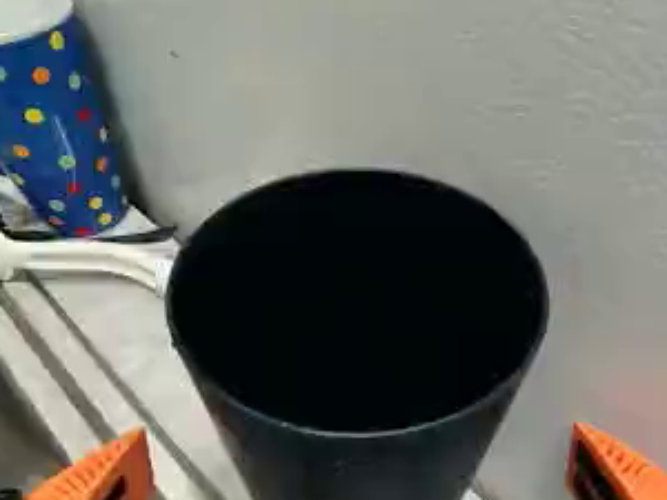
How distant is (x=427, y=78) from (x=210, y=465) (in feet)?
0.69

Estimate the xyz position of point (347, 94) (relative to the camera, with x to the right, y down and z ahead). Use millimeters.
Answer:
(6, -55, 199)

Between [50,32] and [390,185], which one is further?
[50,32]

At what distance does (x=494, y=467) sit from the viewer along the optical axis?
0.755 feet

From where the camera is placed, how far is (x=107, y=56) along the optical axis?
0.36 m

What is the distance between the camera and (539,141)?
147mm

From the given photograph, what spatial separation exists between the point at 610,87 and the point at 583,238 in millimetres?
41

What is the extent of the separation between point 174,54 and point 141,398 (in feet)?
0.61

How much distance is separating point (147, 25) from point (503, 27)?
21.5 centimetres

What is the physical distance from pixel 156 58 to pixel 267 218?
0.19 meters

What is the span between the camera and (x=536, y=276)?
0.12 meters

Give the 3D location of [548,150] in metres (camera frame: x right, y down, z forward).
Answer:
(0.058, -0.027, 0.146)

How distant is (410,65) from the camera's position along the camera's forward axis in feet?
0.56

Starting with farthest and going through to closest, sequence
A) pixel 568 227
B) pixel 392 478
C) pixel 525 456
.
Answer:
pixel 525 456 > pixel 568 227 > pixel 392 478

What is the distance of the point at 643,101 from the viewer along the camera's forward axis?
12.2 centimetres

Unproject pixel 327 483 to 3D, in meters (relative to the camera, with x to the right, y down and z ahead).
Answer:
(-0.001, 0.050, 0.109)

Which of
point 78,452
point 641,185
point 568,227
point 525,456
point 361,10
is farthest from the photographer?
point 78,452

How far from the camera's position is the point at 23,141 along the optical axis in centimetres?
34.4

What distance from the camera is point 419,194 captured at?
154mm

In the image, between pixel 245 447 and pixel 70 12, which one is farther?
pixel 70 12

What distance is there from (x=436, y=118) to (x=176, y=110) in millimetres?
191

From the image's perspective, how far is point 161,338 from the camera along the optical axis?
32.8 cm
